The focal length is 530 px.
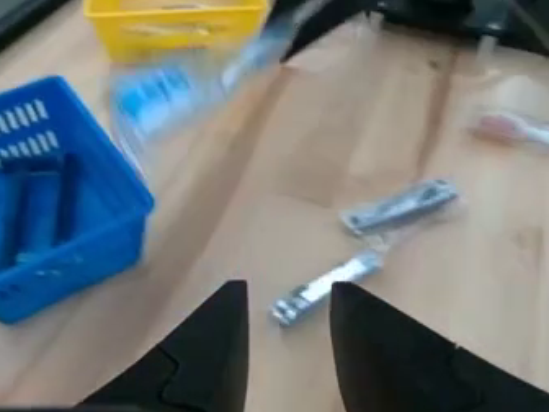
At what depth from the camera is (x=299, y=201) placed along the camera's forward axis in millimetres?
373

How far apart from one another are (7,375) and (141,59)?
29.4 cm

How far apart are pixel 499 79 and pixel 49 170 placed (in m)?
0.388

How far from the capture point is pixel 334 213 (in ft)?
1.204

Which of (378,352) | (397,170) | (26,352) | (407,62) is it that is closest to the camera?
(378,352)

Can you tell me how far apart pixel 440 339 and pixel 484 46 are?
0.492 meters

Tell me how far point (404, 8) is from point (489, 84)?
114mm

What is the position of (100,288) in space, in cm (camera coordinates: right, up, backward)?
(-10.7, -5.0, -31.6)

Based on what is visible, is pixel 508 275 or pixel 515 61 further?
pixel 515 61

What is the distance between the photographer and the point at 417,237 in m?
0.355

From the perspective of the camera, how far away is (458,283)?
1.092 feet

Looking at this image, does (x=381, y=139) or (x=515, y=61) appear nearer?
(x=381, y=139)

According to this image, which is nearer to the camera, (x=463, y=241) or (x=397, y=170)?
(x=463, y=241)

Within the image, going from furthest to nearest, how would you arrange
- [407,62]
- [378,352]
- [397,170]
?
[407,62] > [397,170] > [378,352]

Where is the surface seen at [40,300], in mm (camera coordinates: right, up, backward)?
(-133, -53, -291)

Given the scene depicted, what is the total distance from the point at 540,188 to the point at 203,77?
0.308 metres

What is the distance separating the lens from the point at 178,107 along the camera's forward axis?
163 millimetres

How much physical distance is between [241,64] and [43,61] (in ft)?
1.178

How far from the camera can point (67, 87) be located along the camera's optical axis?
0.355 metres

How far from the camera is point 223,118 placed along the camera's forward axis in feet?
1.414

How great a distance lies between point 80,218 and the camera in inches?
13.73

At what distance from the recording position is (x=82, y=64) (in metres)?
0.473

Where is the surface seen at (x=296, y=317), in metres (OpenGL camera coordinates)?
(0.012, -0.064, -0.303)
